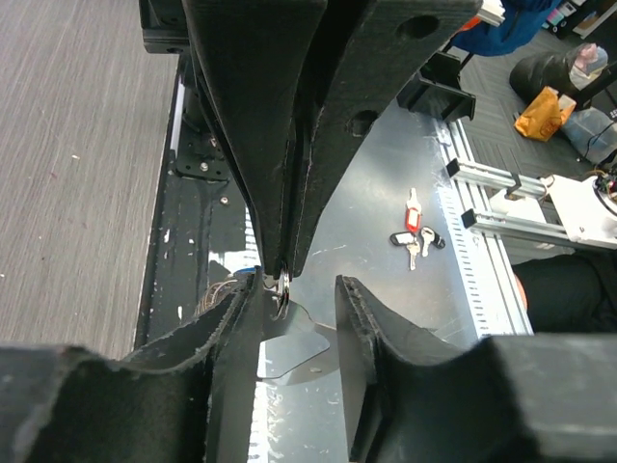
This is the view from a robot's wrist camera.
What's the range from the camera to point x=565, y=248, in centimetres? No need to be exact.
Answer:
Around 84 centimetres.
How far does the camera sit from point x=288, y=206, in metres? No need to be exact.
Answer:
Approximately 0.12 metres.
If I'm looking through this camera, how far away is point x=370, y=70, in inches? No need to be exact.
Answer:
The camera is 3 inches from point x=370, y=70.
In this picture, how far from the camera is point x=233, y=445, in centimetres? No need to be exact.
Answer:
8 centimetres, roughly.
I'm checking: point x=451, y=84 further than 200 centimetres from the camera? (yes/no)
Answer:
No.
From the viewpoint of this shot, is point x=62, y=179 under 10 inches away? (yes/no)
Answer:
No.
